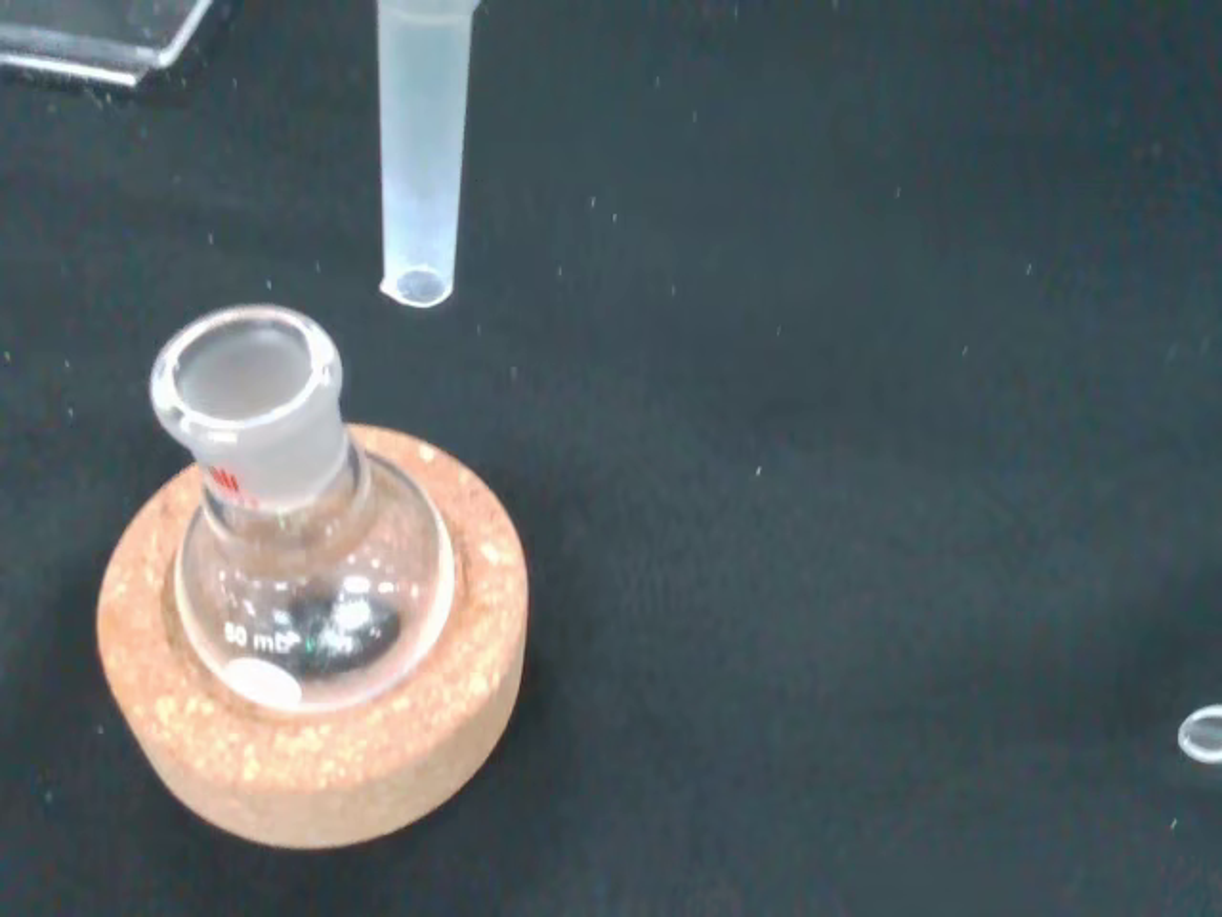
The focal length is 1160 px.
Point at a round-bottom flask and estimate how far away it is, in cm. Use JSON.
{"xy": [316, 558], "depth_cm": 19.5}
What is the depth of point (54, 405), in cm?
27.7
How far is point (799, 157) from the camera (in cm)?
36.1
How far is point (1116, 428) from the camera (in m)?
0.308
